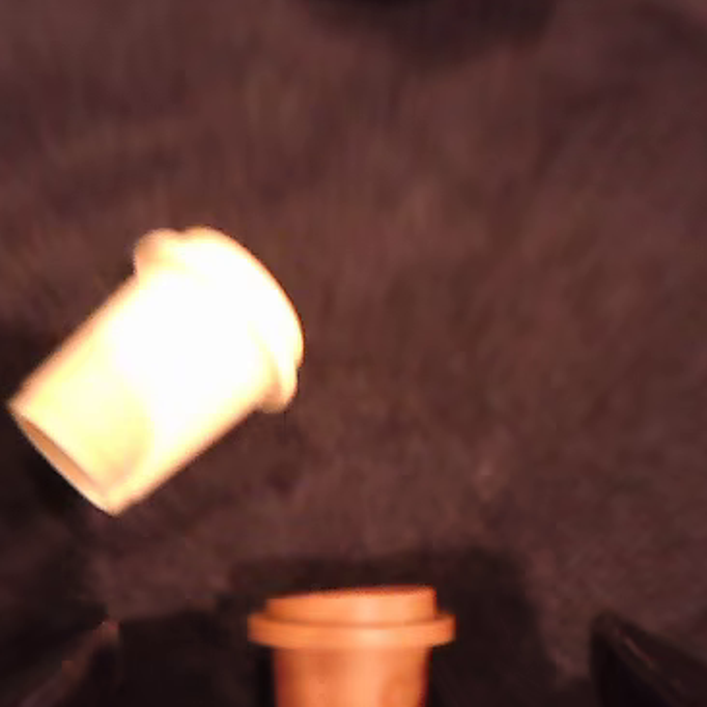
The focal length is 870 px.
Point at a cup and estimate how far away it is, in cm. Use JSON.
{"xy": [196, 346], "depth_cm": 14.4}
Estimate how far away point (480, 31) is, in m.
0.243
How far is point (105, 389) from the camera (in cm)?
14.0
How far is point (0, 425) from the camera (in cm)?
15.6
